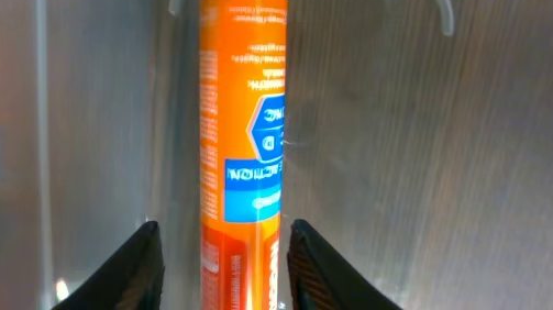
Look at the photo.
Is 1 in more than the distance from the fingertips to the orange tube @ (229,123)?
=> No.
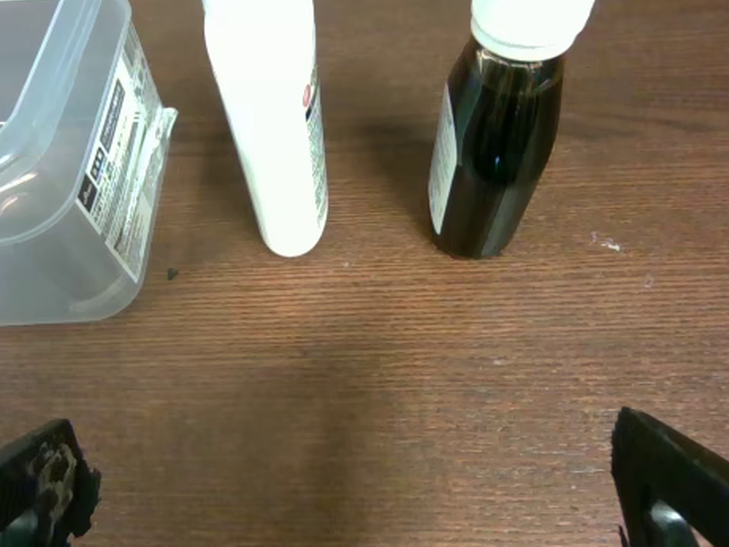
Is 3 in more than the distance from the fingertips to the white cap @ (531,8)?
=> No.
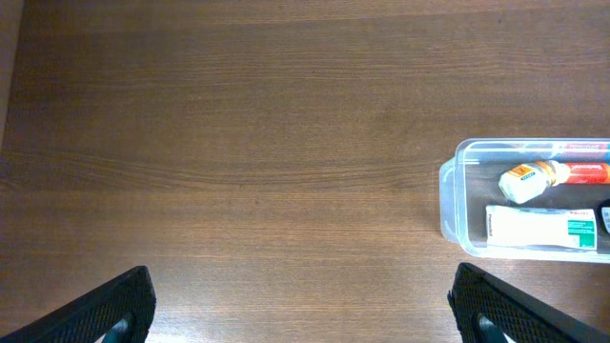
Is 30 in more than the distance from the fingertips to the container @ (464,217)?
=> Yes.
